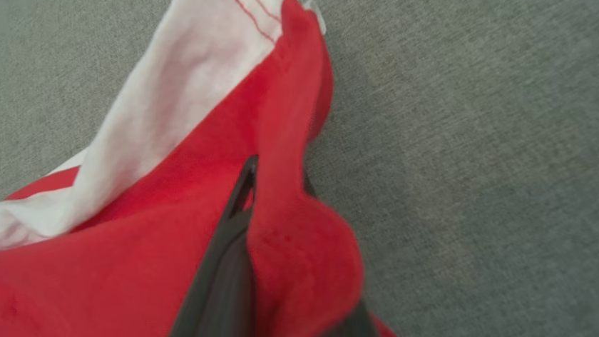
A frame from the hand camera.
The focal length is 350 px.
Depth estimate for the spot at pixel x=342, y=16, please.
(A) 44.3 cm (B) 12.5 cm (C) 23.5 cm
(B) 12.5 cm
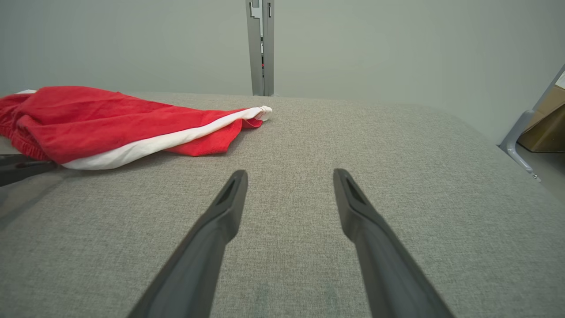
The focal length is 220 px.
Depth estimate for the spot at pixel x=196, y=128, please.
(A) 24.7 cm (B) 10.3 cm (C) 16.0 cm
(A) 24.7 cm
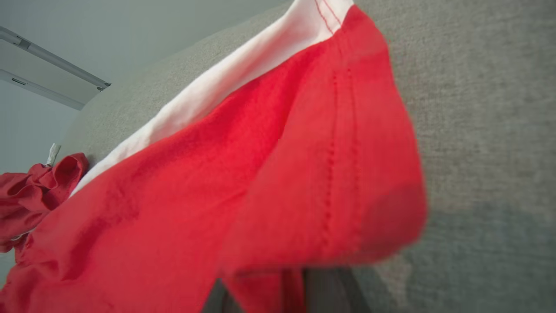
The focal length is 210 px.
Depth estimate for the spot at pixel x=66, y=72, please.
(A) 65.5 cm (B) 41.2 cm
(A) 65.5 cm
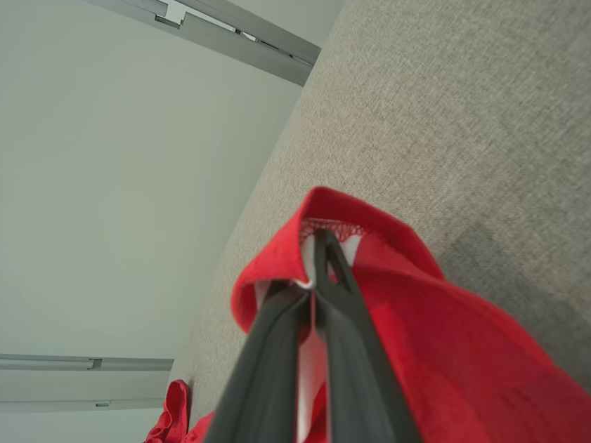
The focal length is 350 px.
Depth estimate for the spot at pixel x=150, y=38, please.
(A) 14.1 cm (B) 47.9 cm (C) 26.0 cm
(B) 47.9 cm
